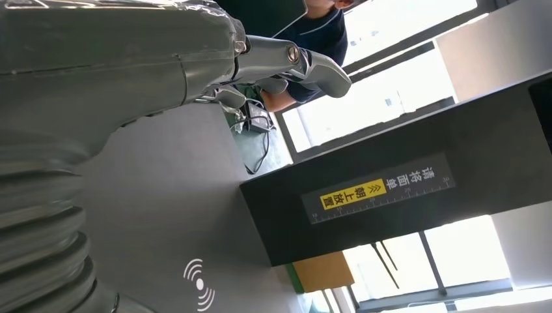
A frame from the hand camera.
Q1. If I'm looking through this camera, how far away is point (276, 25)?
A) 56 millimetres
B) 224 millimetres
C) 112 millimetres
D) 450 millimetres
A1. D

